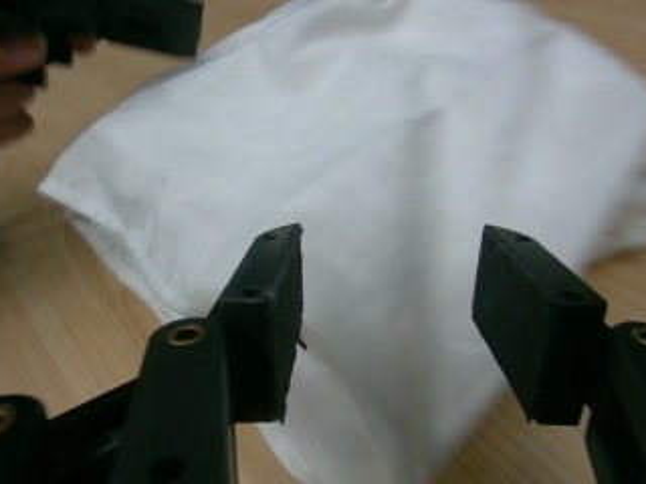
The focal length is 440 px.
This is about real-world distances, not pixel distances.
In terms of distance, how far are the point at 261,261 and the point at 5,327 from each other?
0.237 m

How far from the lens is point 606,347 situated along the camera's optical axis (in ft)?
0.209

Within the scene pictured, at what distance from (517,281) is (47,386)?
0.231 meters

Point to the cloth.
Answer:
[404, 122]

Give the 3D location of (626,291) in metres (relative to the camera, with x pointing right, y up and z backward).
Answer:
(0.136, -0.022, -0.189)

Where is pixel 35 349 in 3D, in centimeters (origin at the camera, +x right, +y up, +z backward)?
(-15.1, -5.7, -23.8)

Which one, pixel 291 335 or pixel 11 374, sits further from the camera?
pixel 11 374

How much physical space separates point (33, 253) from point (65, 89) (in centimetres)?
24.3

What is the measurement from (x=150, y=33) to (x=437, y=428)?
23.3 centimetres

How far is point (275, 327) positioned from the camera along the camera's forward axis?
0.077 m

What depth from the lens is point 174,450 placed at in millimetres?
51

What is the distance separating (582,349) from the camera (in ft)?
0.217

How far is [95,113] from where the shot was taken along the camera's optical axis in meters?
0.408

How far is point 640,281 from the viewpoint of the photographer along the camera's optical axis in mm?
190

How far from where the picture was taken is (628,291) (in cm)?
18.8

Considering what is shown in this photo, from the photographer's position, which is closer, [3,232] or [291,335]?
[291,335]

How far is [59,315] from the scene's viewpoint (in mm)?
251

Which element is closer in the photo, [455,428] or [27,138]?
[455,428]
